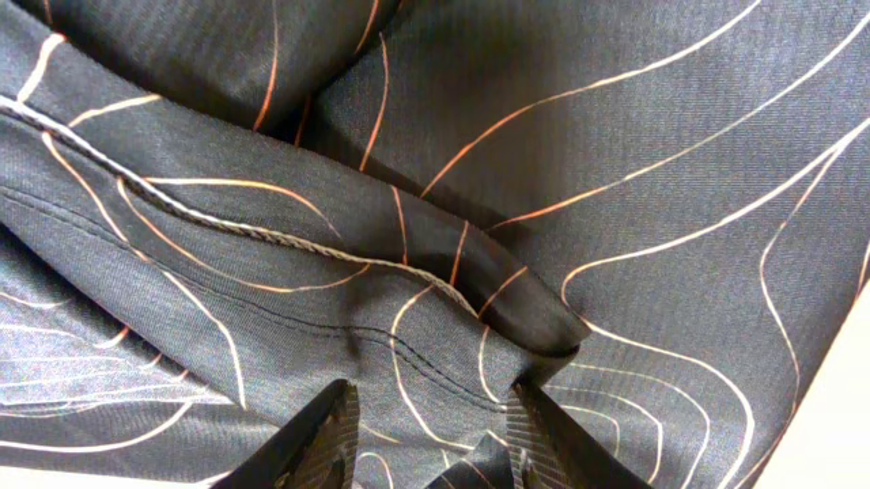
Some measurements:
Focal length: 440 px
the fabric at (385,194) left or right of hand:
Left.
the fabric at (385,194) vertical misalignment, end effector frame:
40 mm up.
tool tip to the fabric at (385,194) along axis:
22 mm.
